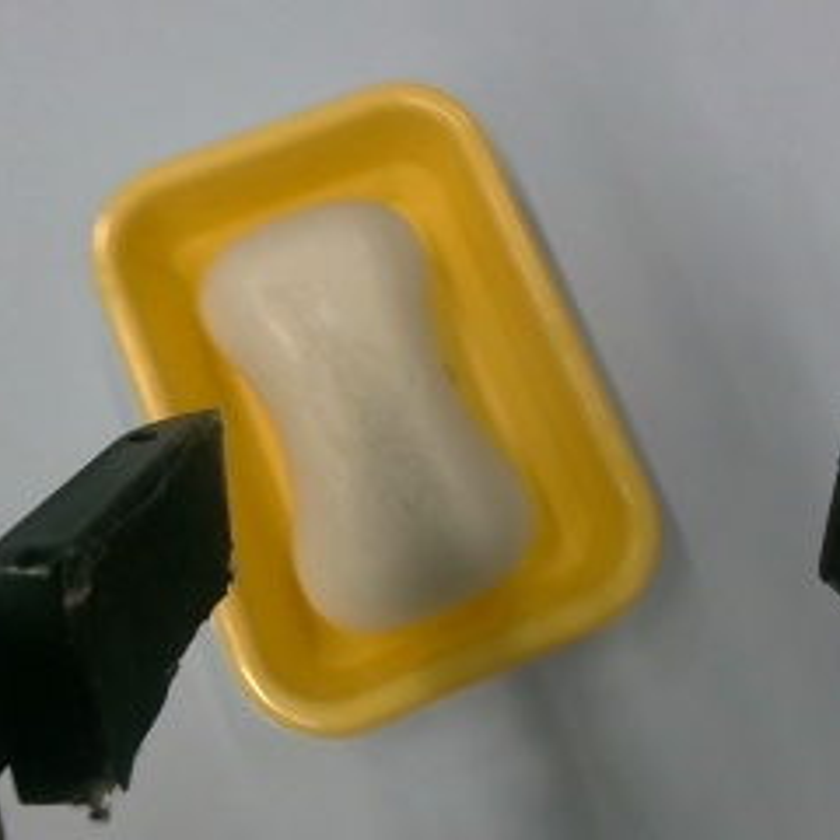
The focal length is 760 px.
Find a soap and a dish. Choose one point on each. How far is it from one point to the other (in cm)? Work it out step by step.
Soap: pixel (376, 435), depth: about 15.4 cm
Dish: pixel (586, 474), depth: about 17.0 cm
Offset in the image plane: about 4.6 cm
Depth offset = 17.0 - 15.4 = 1.6 cm
Straight-line distance = sqrt(offset in the image plane^2 + depth offset^2) = sqrt(4.6^2 + 1.6^2) = 4.9 cm
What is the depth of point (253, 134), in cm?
17.0
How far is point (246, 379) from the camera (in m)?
0.166
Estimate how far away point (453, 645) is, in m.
0.155
